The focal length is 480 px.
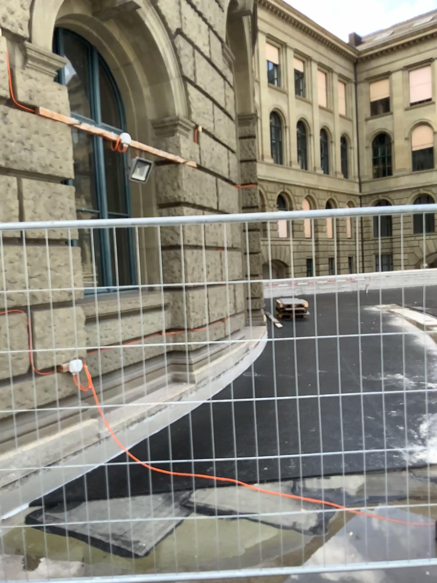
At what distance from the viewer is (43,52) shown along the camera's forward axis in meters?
3.79

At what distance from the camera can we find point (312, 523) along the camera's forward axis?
10.1 ft

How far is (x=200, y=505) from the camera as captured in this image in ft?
11.1

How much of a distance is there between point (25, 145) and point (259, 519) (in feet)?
10.4

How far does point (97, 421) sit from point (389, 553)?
7.96 ft

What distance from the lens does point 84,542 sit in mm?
3018

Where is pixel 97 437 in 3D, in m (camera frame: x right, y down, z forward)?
(-1.02, 1.24, 4.04)

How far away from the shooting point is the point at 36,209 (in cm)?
373

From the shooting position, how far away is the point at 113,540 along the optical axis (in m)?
3.01

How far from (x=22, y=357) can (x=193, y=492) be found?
162cm

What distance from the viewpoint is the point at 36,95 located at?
373cm

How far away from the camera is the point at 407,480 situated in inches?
137

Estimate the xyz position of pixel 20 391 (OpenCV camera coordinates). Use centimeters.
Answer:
(-147, 75, 354)

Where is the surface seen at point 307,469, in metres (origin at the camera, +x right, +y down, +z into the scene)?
(0.69, 1.41, 3.78)

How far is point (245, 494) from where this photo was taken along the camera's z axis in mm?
3500
